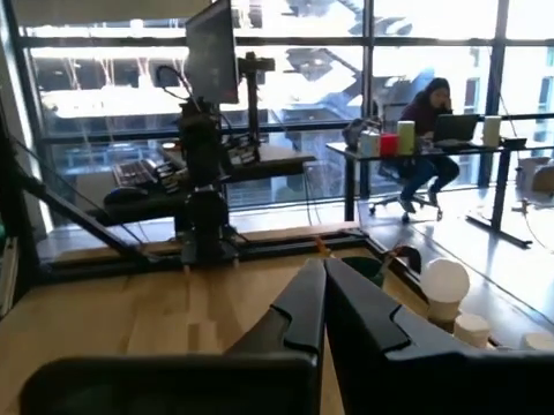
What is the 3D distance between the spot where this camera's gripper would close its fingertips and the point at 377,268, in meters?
0.48

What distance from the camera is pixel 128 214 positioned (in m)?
1.08

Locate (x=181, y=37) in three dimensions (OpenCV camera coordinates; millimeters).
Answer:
(-858, -1541, 3406)

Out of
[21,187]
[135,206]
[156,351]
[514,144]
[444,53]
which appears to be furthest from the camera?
[444,53]

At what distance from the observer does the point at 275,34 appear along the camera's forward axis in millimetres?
3508

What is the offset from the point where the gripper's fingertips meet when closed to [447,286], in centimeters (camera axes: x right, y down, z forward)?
(18.9, 7.7, 33.0)

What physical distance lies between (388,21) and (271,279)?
370.6 cm

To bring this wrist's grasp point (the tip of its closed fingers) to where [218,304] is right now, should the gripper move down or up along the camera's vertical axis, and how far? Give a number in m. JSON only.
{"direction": "down", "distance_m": 0.157}

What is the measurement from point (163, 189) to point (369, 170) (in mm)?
2950

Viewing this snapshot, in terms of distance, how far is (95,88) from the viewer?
3411 mm

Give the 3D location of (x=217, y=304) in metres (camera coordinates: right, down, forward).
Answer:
(-0.106, 0.176, 0.679)

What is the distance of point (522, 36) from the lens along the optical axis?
391.7 cm

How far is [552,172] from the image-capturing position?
3.85 m

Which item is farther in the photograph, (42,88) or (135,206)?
(42,88)

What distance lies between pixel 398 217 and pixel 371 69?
4.976ft

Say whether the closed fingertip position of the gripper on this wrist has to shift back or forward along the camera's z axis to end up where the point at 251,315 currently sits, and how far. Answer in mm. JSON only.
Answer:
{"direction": "forward", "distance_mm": 532}

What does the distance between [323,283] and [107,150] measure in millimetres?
3862

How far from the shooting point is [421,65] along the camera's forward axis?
12.510ft

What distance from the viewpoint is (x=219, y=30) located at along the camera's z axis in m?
1.27

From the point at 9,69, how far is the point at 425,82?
3831 millimetres

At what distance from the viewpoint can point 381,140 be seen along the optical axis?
8.004ft

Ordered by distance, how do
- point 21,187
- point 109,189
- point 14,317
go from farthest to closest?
point 109,189 → point 21,187 → point 14,317

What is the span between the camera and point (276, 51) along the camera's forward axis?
11.642 feet

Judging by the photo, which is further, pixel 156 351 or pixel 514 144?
pixel 514 144

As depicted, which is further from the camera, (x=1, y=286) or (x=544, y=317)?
(x=544, y=317)

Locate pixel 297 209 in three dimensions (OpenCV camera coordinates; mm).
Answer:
(211, 17, 3819)

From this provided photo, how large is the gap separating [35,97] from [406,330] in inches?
158.05
